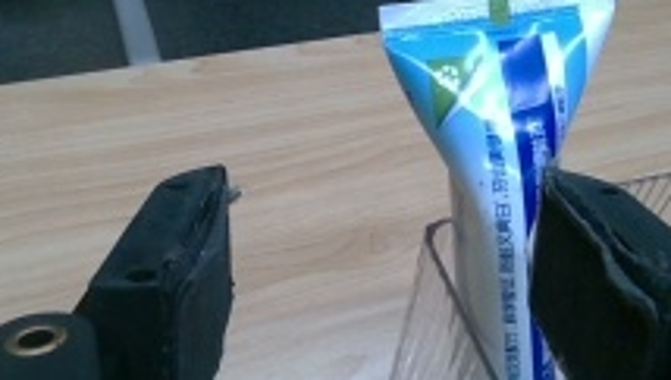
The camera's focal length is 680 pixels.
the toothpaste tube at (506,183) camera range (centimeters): 16.5
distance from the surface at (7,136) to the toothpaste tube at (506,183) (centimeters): 30.3
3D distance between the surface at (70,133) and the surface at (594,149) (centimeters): 31.6
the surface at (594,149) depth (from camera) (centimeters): 43.2
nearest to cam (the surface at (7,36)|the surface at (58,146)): surface at (58,146)
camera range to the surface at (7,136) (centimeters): 37.0
